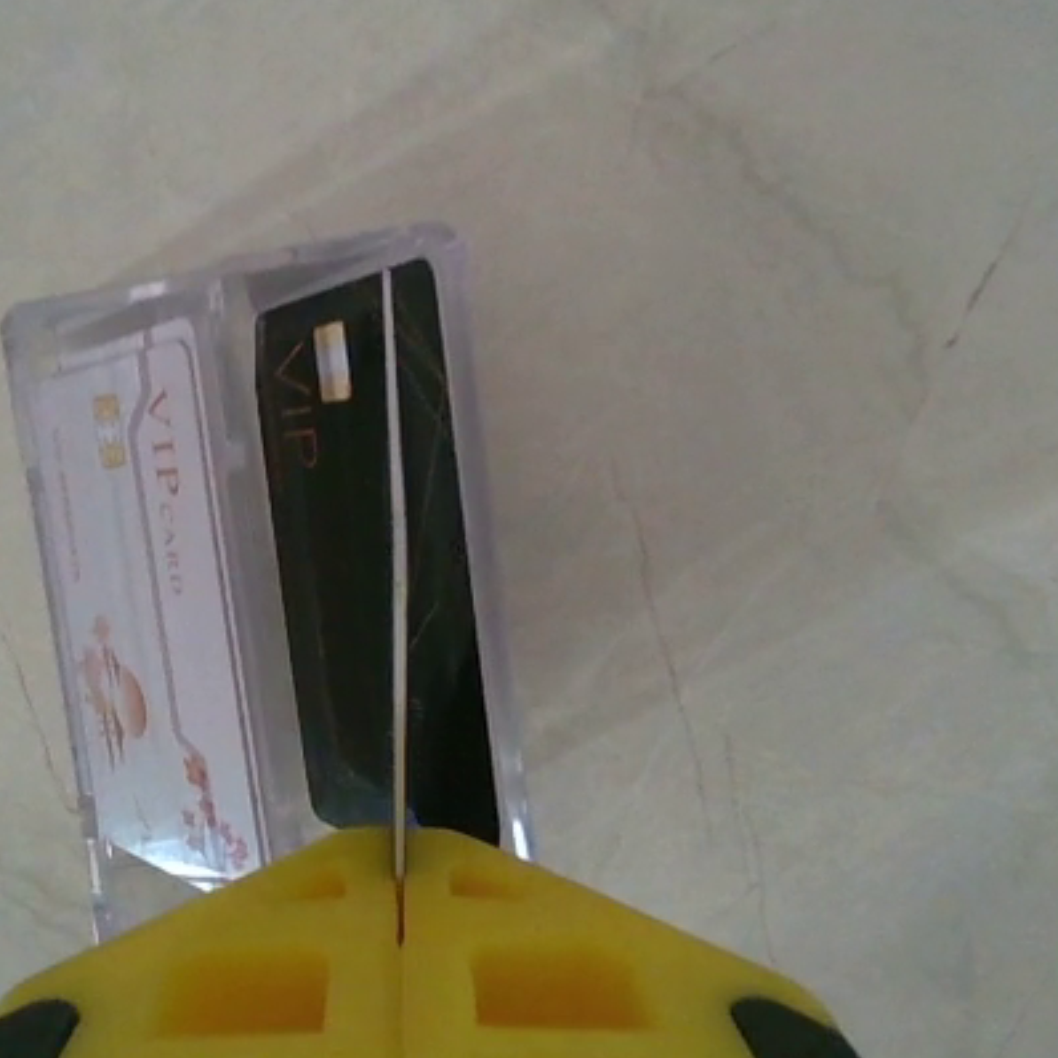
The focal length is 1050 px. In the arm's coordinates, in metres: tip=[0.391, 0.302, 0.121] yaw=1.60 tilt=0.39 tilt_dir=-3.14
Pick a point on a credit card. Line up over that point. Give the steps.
Credit card: pixel (338, 562)
Where the gripper would land: (395, 750)
Offset right in the image ≈ -0.007 m
Offset up in the image ≈ 0.024 m
Image right, in the arm's axes = (cos(yaw), sin(yaw)) = (cos(1.60), sin(1.60)) = (-0.029, 1.000)
Image up, in the arm's axes = (-sin(yaw), cos(yaw)) = (-1.000, -0.029)
Move = offset right × image right + offset up × image up = -0.007 × (-0.029, 1.000) + 0.024 × (-1.000, -0.029) = (-0.024, -0.008) m
New position = tip + move = (0.391, 0.302) + (-0.024, -0.008) = (0.367, 0.294) m
Distance to move = √((-0.024)² + (-0.008)²) = 0.025 m
Lined up before moving (within 0.02 m)? 0.025 ≥ 0.02, so no
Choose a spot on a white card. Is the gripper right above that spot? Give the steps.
White card: pixel (160, 604)
Where the gripper would land: (395, 750)
Offset right in the image ≈ -0.036 m
Offset up in the image ≈ 0.015 m
Image right, in the arm's axes = (cos(yaw), sin(yaw)) = (cos(1.60), sin(1.60)) = (-0.029, 1.000)
Image up, in the arm's axes = (-sin(yaw), cos(yaw)) = (-1.000, -0.029)
Move = offset right × image right + offset up × image up = -0.036 × (-0.029, 1.000) + 0.015 × (-1.000, -0.029) = (-0.014, -0.036) m
New position = tip + move = (0.391, 0.302) + (-0.014, -0.036) = (0.377, 0.266) m
Distance to move = √((-0.014)² + (-0.036)²) = 0.039 m
Lined up (within 0.02 m)? 0.039 ≥ 0.02, so no
